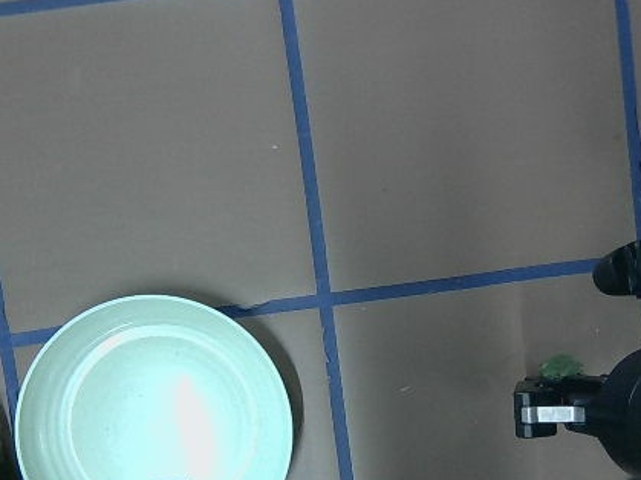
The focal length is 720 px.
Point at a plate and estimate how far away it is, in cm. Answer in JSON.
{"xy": [150, 390], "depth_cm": 52.0}
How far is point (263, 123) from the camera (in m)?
0.51
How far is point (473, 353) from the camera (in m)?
0.53
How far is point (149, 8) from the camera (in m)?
0.51
